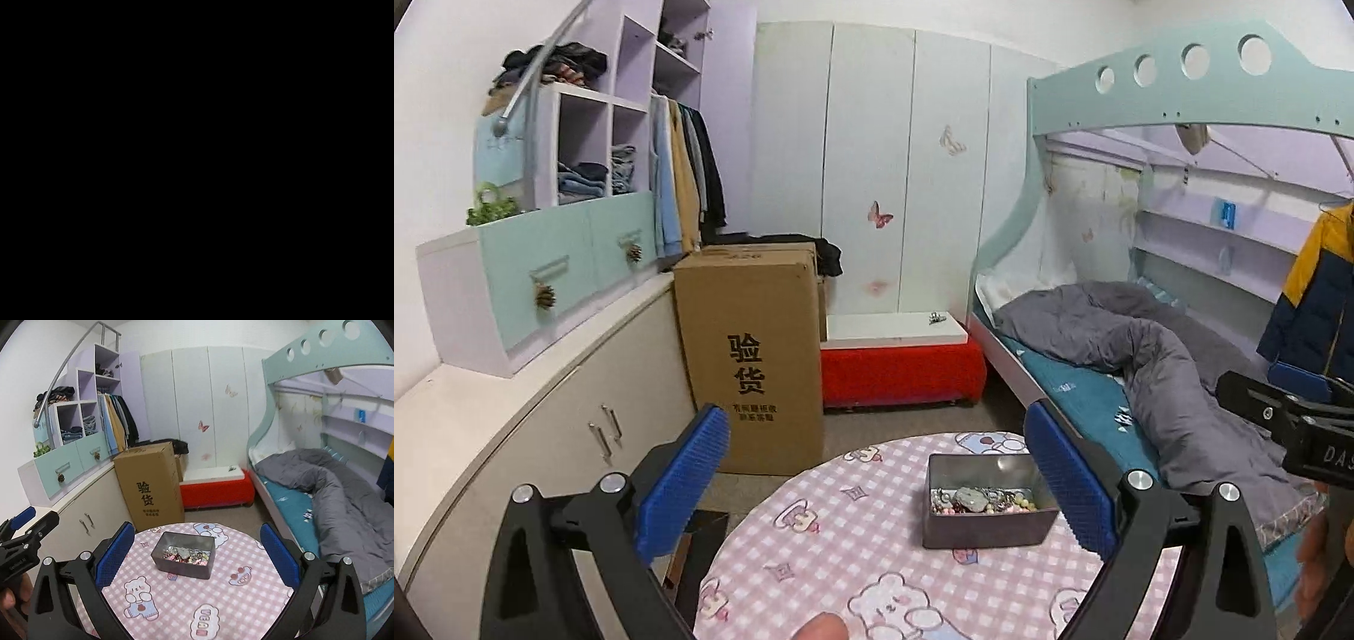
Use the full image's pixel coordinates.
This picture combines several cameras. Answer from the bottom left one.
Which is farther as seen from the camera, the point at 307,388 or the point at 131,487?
the point at 307,388

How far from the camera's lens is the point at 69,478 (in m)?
0.759

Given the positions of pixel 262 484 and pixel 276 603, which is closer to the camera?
pixel 276 603

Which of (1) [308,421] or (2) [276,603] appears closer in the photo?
(2) [276,603]

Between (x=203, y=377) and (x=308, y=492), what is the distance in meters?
1.531

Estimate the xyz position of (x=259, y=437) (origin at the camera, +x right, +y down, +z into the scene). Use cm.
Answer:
(72.8, -48.7, 167.7)

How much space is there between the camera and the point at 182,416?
5.369 ft

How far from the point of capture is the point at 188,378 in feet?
4.744

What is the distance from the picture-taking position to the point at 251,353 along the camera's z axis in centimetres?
126.6

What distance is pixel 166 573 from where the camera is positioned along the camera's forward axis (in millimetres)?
357

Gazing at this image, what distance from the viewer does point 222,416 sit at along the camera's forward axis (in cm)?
161.9

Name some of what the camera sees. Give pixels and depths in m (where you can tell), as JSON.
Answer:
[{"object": "grey duvet", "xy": [337, 492]}, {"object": "grey metal tin", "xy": [183, 565], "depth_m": 0.316}, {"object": "pink checked cloth", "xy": [187, 601], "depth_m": 0.279}]

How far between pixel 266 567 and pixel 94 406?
1.545m

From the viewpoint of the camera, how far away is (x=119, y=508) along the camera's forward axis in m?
1.182

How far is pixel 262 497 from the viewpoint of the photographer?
1.362m

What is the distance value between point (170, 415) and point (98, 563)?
1759 millimetres

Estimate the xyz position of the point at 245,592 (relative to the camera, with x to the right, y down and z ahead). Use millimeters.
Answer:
(112, 258, 280)

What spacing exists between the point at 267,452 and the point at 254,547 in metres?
1.506
